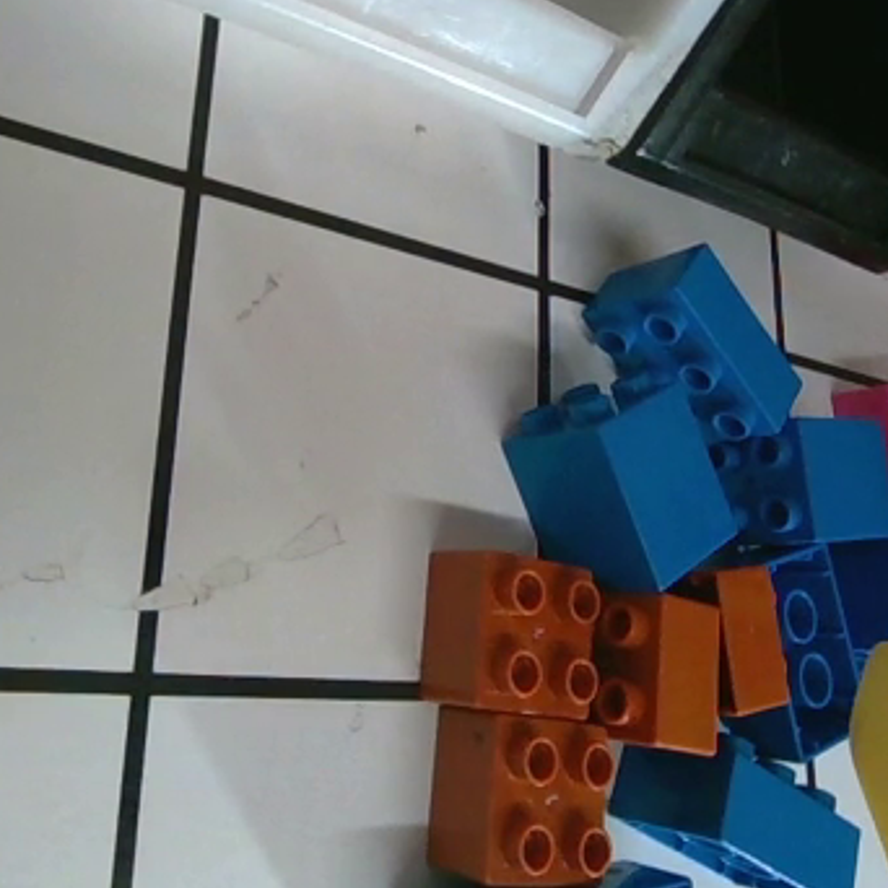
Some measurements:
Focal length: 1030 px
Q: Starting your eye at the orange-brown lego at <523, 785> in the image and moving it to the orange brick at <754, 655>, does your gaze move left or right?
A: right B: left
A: A: right
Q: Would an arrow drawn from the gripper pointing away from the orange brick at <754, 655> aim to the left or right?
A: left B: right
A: A: left
